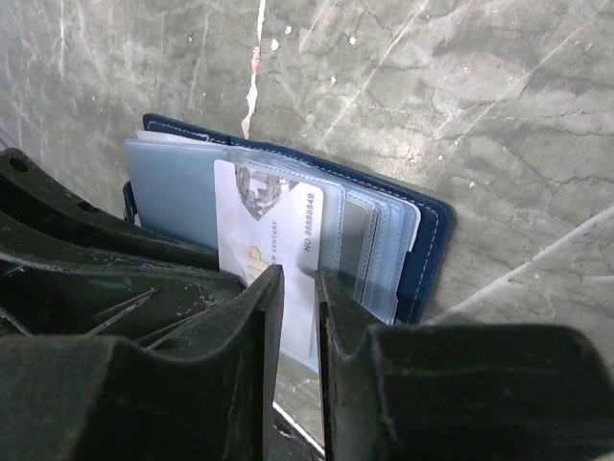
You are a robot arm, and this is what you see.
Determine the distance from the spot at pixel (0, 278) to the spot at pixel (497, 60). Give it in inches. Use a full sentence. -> The straight-line distance between the spot at pixel (0, 278) and the spot at pixel (497, 60) is 7.5 in.
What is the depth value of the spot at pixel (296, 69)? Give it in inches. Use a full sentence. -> In camera coordinates, the spot at pixel (296, 69) has a depth of 5.6 in.
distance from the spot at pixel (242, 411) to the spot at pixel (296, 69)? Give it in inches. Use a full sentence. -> The straight-line distance between the spot at pixel (242, 411) and the spot at pixel (296, 69) is 4.7 in.
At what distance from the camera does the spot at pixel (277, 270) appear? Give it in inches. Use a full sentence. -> The camera is separated from the spot at pixel (277, 270) by 5.6 in.
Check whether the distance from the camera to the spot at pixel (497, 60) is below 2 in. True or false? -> false
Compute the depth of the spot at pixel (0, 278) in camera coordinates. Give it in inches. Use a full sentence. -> In camera coordinates, the spot at pixel (0, 278) has a depth of 5.8 in.
